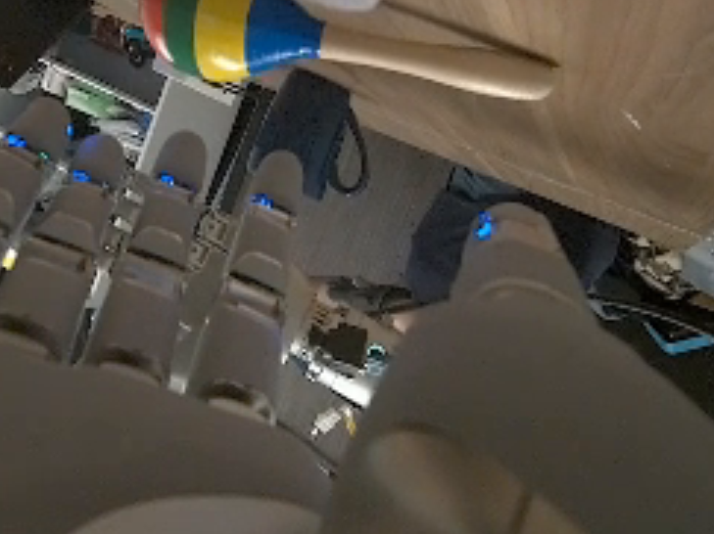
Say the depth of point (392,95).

54.4cm

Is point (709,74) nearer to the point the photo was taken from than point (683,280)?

Yep

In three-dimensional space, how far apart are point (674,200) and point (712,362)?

162.8cm

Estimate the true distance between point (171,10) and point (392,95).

28.8cm

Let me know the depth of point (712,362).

196.0cm

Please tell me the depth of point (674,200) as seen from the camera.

51.7cm

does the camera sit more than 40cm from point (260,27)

Nope

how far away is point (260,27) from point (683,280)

148.9cm

